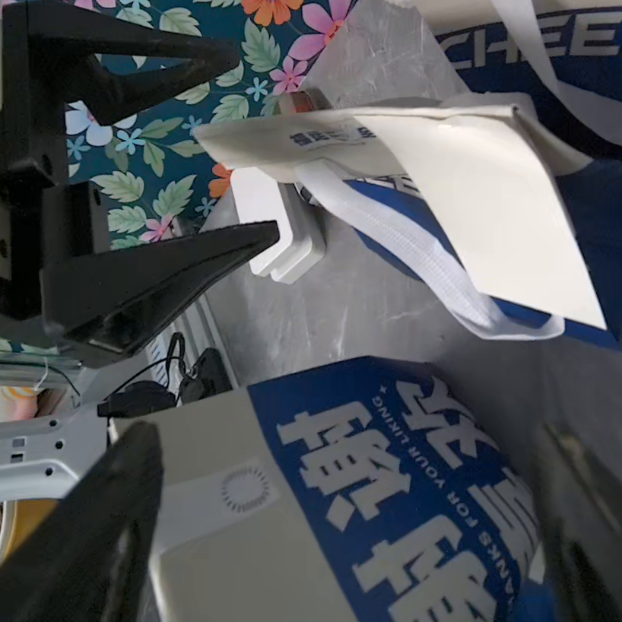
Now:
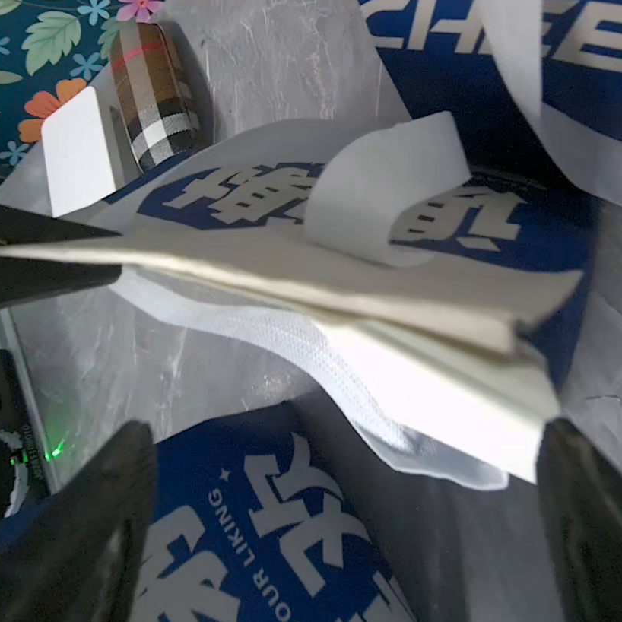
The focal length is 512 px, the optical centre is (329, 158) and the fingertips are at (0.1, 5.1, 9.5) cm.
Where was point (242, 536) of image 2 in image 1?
[398, 426]
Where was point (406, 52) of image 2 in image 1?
[475, 69]
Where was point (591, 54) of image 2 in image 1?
[592, 47]
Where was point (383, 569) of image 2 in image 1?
[509, 467]
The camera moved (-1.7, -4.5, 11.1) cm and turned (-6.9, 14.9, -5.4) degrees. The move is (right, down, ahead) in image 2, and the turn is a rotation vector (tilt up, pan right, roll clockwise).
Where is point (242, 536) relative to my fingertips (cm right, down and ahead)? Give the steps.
Match in image 1: (398, 426)
Lens distortion: small
Corrected for the turn = (398, 426) rotated by (6.9, -14.9, 5.4) degrees = (242, 352)
Disparity in y = 352 − 536 = -184 px
Pixels from centre = 352 − 158 = 194 px
Depth = (focal length × move down − pixels from centre × move ahead) ÷ disparity = (512 × (-4.5) − 194 × 11.1) ÷ (-184) = (-2304 − 2153.4) ÷ (-184) = -4457.4 ÷ (-184) = 24.2 cm
Right of the camera ≈ -4.2 cm
Down from the camera ≈ 16.7 cm
Offset = (right, down, depth) − fingertips = (-4.2, 16.7, 24.2) − (0.1, 5.1, 9.5) = (-4.3, 11.6, 14.7) cm
If I closed now, would that point be between the fingertips? no
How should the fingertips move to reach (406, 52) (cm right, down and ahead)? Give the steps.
Match in image 1: (475, 69)
Lens distortion: small
Corrected for the turn = (475, 69) rotated by (6.9, -14.9, 5.4) degrees = (351, 17)
Disparity in x = 351 − 406 = -55 px
Pixels from centre = 351 − 329 = 22 px
Depth = (focal length × move right − pixels from centre × move ahead) ÷ disparity = (512 × (-1.7) − 22 × 11.1) ÷ (-55) = (-870.4 − 244.2) ÷ (-55) = -1114.6 ÷ (-55) = 20.3 cm
Right of the camera ≈ 3.0 cm
Down from the camera ≈ -3.9 cm
Offset = (right, down, depth) − fingertips = (3.0, -3.9, 20.3) − (0.1, 5.1, 9.5) = (2.9, -9.0, 10.8) cm
If I closed now, would that point be between the fingertips? no
